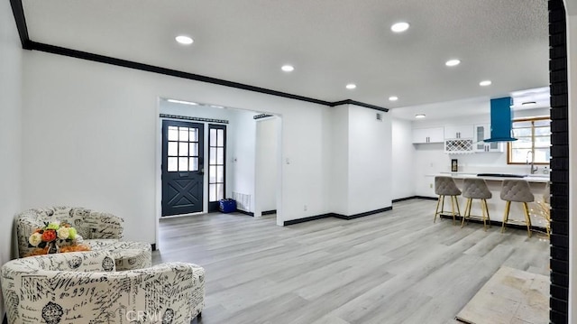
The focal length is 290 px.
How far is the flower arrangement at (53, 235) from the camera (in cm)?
205.3
